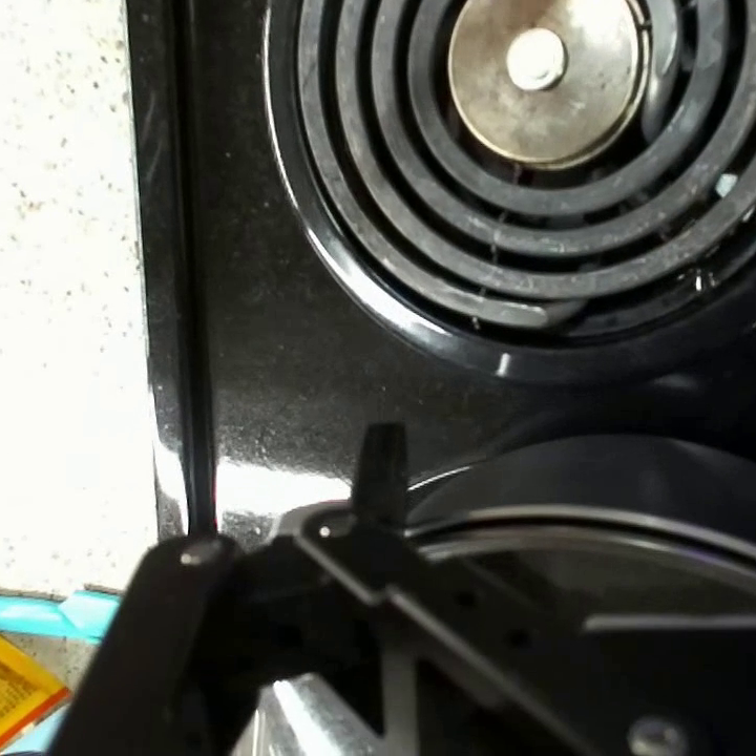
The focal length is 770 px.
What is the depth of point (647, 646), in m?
0.092
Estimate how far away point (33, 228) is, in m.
0.356
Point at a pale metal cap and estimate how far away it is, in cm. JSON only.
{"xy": [544, 105], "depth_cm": 20.9}
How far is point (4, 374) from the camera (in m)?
0.382
